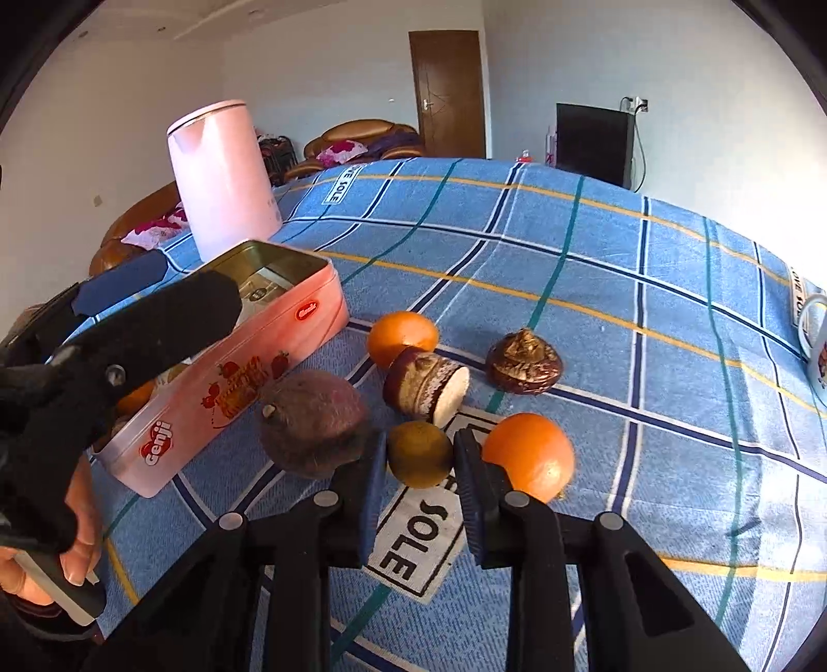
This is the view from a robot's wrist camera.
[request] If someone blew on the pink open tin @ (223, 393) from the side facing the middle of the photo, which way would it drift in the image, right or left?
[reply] left
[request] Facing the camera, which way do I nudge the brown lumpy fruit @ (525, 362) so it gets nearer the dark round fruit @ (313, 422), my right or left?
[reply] right
